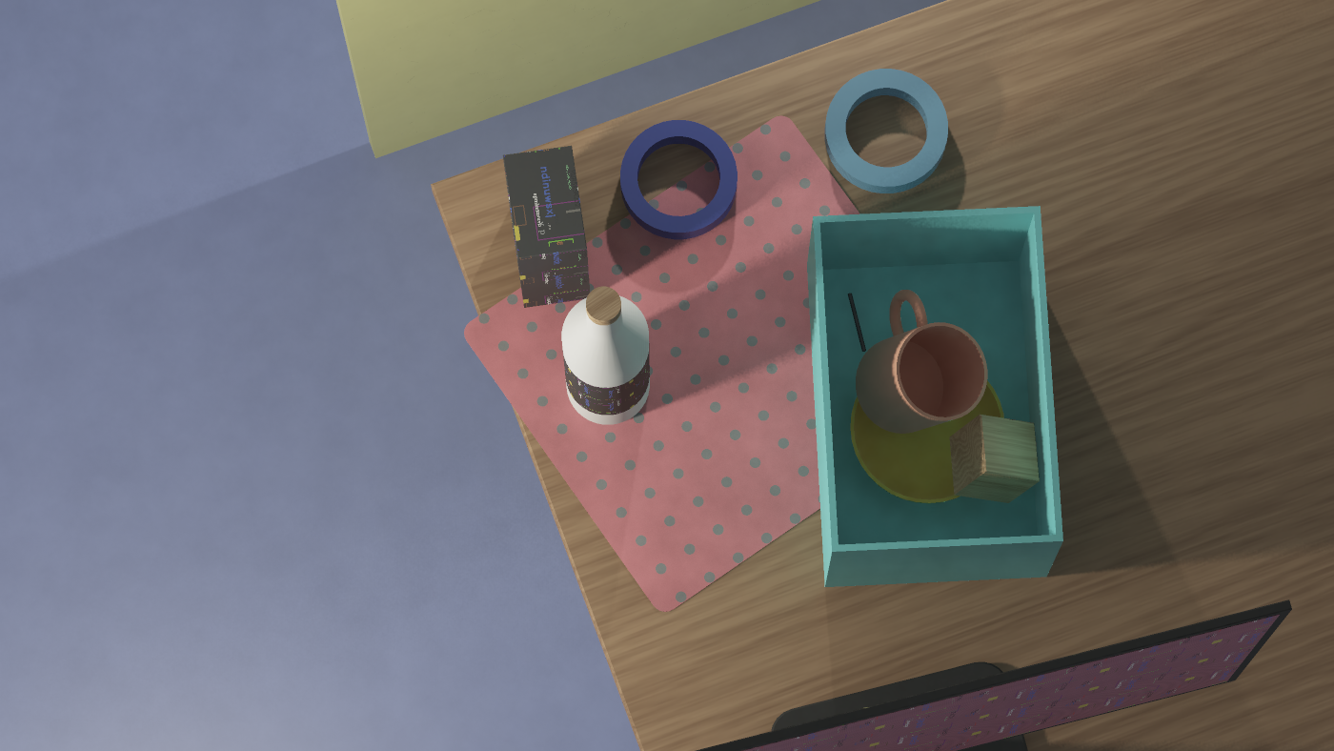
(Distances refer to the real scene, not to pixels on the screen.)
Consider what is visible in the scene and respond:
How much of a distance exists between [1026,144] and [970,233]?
0.171 m

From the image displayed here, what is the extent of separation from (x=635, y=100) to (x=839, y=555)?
4.056ft

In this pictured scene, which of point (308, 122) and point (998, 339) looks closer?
point (998, 339)

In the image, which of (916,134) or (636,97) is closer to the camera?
(916,134)

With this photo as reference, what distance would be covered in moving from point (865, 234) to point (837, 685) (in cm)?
40.5

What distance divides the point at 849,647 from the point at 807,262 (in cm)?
35.5

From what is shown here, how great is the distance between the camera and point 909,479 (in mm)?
3935

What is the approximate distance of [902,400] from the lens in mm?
3814

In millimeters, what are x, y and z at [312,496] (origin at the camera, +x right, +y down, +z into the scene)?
(-391, 133, 4802)

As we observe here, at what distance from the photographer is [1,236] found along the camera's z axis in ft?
15.974

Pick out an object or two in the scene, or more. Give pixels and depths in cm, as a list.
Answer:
- box (547, 226): 381.5 cm
- mug (919, 373): 391.4 cm

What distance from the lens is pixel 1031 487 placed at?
155.17 inches

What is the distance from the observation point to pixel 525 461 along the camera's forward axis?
4810 millimetres

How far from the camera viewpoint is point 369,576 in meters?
4.781

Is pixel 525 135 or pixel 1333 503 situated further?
pixel 525 135

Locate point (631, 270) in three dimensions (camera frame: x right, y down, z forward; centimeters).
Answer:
(-3.3, -9.6, 399.0)

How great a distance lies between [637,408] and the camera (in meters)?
3.944

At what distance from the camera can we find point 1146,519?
3.938m
